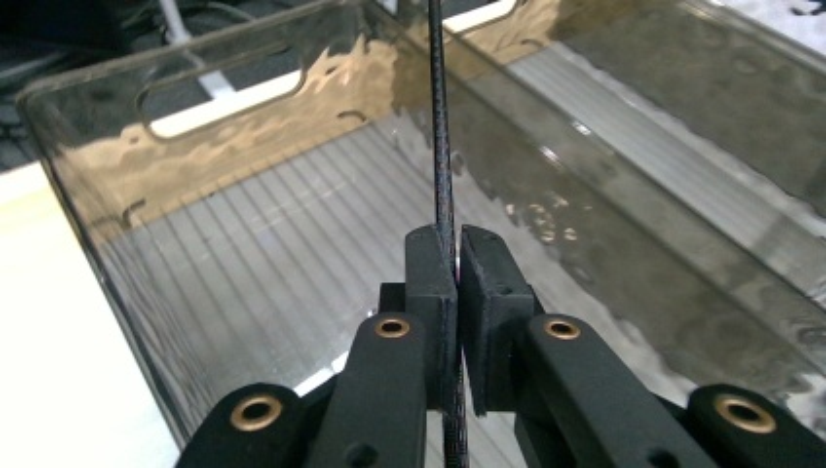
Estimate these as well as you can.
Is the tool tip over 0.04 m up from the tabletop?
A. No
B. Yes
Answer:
B. Yes
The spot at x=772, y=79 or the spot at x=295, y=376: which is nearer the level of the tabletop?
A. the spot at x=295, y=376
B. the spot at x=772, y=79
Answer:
A. the spot at x=295, y=376
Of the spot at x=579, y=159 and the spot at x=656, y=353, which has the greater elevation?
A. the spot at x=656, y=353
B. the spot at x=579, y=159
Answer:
B. the spot at x=579, y=159
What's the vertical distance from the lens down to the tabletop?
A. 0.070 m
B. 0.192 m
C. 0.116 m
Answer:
B. 0.192 m
